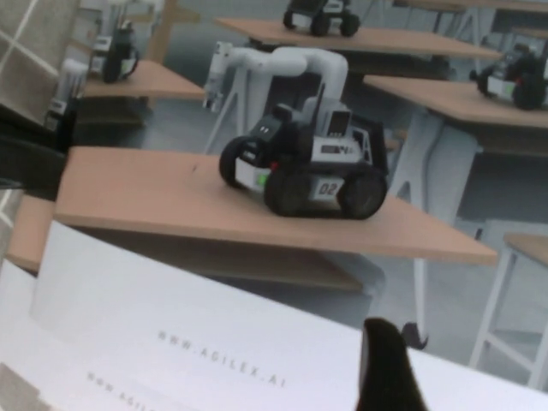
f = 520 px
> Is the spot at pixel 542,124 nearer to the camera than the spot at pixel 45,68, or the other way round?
The nearer to the camera, of the spot at pixel 45,68 and the spot at pixel 542,124, is the spot at pixel 542,124.
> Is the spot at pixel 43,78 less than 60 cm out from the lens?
yes
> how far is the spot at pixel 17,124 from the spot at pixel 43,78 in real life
From the spot at pixel 43,78 to the spot at pixel 17,124 it is 4.2 cm.
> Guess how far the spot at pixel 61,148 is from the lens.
By my estimate, the spot at pixel 61,148 is 24.5 cm from the camera.
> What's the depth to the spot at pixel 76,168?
The depth of the spot at pixel 76,168 is 23.6 cm.
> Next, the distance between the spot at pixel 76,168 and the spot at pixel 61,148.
The distance of the spot at pixel 76,168 from the spot at pixel 61,148 is about 1.8 cm.
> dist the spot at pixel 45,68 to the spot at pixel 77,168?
The estimated distance from the spot at pixel 77,168 to the spot at pixel 45,68 is 7.2 cm.
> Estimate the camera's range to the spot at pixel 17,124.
Seen from the camera, the spot at pixel 17,124 lies at a depth of 24.2 cm.
